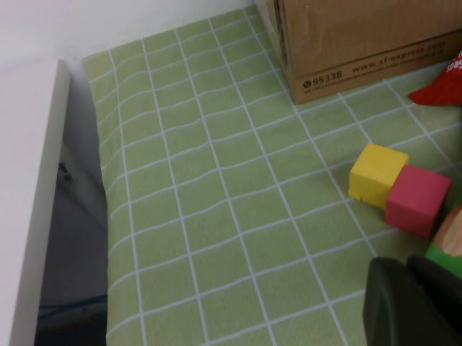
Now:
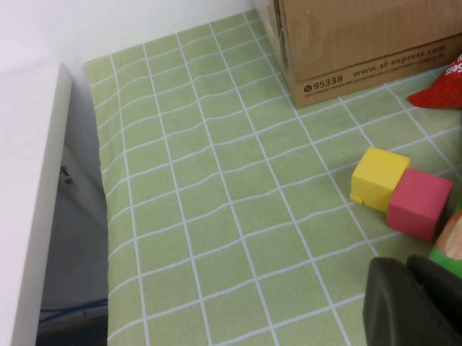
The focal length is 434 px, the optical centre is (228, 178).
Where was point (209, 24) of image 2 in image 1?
[208, 20]
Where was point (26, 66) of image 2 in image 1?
[25, 62]
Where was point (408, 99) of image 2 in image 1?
[408, 96]
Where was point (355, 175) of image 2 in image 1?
[353, 171]
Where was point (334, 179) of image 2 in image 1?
[332, 176]
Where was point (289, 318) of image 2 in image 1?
[285, 315]
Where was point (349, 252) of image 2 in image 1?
[347, 249]
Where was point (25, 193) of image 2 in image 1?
[23, 189]
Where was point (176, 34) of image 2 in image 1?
[175, 30]
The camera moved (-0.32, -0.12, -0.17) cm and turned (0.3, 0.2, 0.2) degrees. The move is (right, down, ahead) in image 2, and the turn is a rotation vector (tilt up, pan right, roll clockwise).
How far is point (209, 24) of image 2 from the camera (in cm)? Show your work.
In image 1: (208, 20)
Lens distortion: small
With the camera's turn undone = (208, 20) rotated by (-0.3, -0.2, -0.2) degrees = (206, 23)
Parallax in x = 206 - 209 = -3 px, too small to triangulate
Depth ≈ 59.9 cm
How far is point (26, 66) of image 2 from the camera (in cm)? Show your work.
In image 1: (25, 62)
Lens distortion: small
With the camera's turn undone = (25, 62) rotated by (-0.3, -0.2, -0.2) degrees = (23, 65)
Parallax in x = 23 - 26 = -3 px, too small to triangulate
Depth ≈ 59.8 cm
